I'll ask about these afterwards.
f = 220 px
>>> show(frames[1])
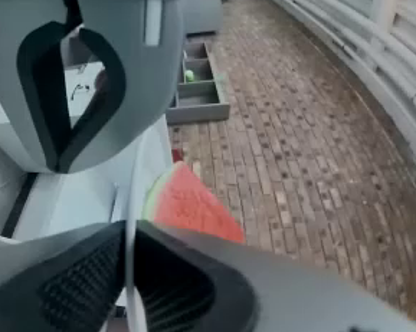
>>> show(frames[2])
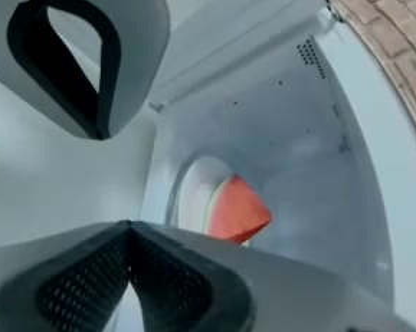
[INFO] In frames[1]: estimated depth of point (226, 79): 1.65 m
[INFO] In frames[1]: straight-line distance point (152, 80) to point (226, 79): 1.69 m
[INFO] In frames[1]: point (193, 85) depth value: 1.41 m
